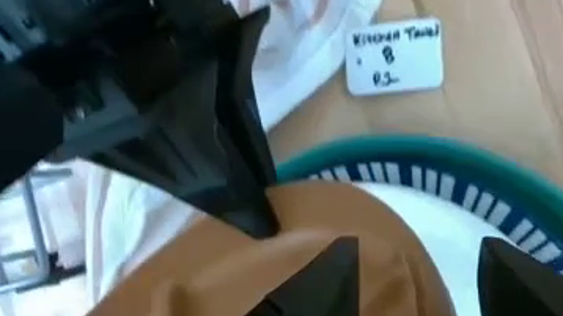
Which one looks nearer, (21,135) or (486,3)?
(21,135)

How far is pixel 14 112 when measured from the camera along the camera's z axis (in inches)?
4.21

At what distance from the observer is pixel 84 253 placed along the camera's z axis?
0.384 meters

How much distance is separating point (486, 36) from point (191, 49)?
0.147 metres

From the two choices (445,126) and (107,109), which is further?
(445,126)

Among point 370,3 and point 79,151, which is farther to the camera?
point 370,3

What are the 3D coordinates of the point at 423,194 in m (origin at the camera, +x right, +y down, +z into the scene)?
(0.063, 0.016, 0.218)

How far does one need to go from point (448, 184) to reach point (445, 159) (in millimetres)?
11

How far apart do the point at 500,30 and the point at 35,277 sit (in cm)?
36.4

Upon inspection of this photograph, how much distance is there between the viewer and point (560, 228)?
190mm

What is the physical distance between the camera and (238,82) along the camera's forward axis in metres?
0.179

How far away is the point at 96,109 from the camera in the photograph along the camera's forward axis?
5.57 inches

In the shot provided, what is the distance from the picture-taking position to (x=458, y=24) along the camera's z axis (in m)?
0.241

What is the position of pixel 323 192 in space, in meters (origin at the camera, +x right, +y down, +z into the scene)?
(0.015, 0.012, 0.180)

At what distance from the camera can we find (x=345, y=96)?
0.891ft

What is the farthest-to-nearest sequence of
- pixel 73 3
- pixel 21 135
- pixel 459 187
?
pixel 459 187
pixel 73 3
pixel 21 135

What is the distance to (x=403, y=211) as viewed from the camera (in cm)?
22.2

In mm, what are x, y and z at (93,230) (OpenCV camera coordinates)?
(-115, 45, 335)

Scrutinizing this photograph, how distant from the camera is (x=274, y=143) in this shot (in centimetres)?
29.5

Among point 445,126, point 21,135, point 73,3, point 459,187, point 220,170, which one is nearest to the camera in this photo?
point 21,135

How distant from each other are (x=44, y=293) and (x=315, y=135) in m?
0.262

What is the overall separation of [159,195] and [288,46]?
0.326ft

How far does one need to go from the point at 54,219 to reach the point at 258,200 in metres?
0.267
